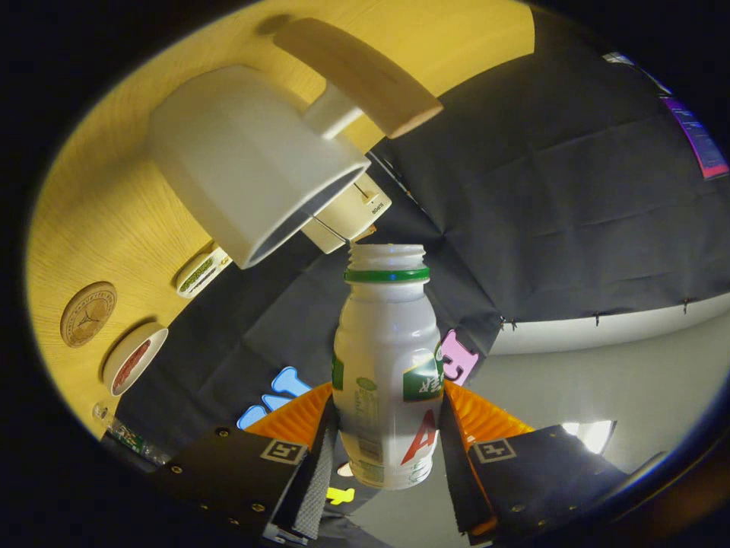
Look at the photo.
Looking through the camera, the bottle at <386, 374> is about 8.5 cm away.
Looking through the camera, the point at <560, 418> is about 124.0 cm away.
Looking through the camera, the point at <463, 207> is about 102.7 cm away.
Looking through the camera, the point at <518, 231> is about 95.5 cm away.
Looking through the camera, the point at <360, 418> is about 9.1 cm away.
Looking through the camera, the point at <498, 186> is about 84.6 cm away.
